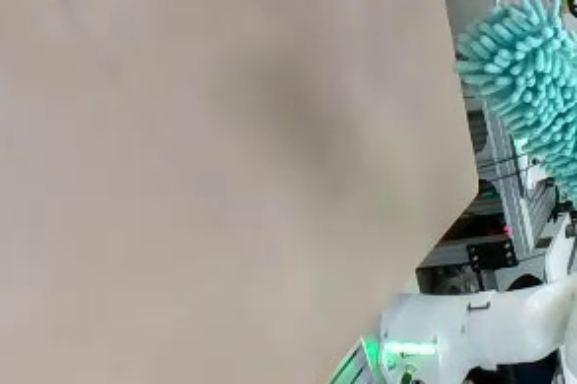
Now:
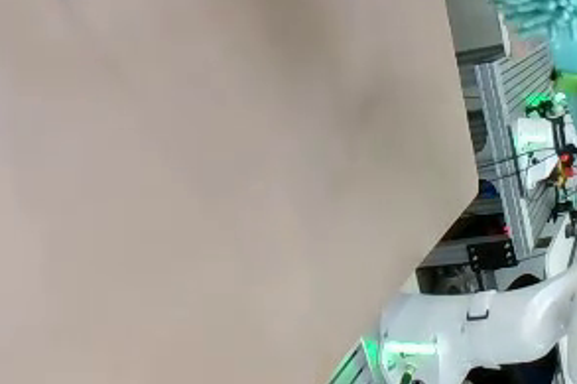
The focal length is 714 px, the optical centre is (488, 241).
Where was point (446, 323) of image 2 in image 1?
[446, 324]
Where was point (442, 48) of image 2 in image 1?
[442, 50]
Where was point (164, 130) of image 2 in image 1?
[164, 132]
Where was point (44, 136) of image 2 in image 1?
[44, 138]
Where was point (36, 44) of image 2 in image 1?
[36, 46]
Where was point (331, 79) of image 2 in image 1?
[331, 80]
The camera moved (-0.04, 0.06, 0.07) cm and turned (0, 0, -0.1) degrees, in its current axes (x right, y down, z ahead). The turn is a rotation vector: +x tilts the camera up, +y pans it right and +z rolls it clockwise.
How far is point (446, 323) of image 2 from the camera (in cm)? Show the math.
In image 1: (446, 324)
Lens distortion: small
Corrected for the turn = (446, 324) rotated by (0, 0, 0.1) degrees = (446, 324)
Disparity in y = 324 - 323 = 1 px, too small to triangulate
Estimated depth ~ 104.4 cm
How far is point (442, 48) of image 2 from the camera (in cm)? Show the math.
In image 1: (442, 50)
Lens distortion: small
Corrected for the turn = (442, 50) rotated by (0, 0, 0.1) degrees = (442, 50)
Disparity in y = 50 - 48 = 2 px, too small to triangulate
Estimated depth ~ 105.2 cm
